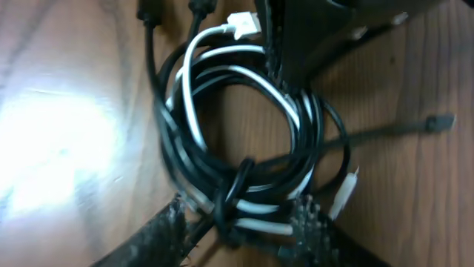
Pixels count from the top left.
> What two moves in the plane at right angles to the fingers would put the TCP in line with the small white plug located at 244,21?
Right by 0.6 cm, up by 7.2 cm.
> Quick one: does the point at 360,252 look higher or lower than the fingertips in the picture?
Lower.
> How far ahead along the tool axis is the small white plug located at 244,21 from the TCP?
9.0 cm.
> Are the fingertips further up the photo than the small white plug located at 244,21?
No.
